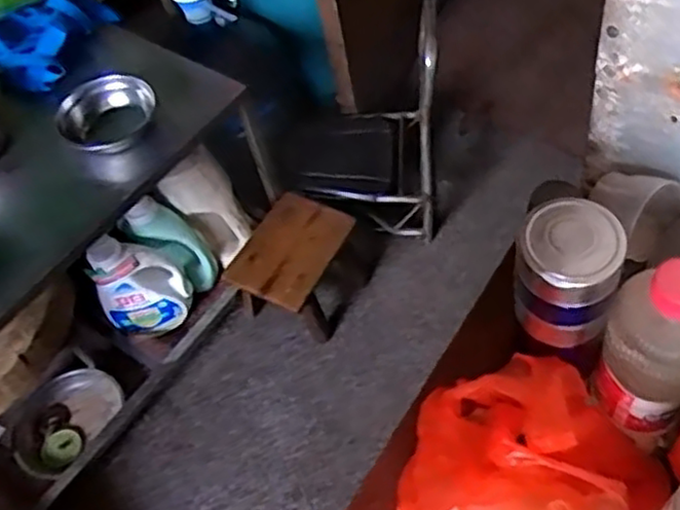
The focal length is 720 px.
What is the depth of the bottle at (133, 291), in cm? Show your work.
Edge pixels: (94, 286), (192, 286)
Physical span: about 19.4 cm
Span in the image = 192 - 94 = 98 px
Distance = focal length * physical span / span in the image = 720 * 19.4 / 98 = 142.5 cm
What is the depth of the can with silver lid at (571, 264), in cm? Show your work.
Edge pixels: (572, 196), (572, 349)
Physical span: about 9.9 cm
Span in the image = 349 - 196 = 153 px
Distance = focal length * physical span / span in the image = 720 * 9.9 / 153 = 46.6 cm
